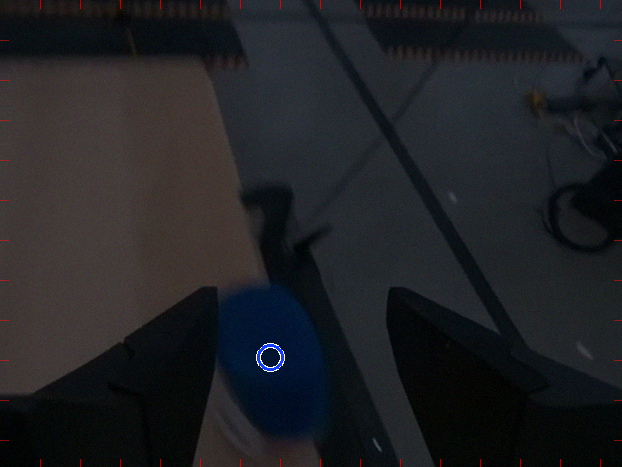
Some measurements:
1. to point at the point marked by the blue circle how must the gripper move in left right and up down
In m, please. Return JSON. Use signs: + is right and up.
{"right_m": -0.010, "up_m": -0.047}
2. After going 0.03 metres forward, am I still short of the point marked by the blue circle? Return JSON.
{"value": true}
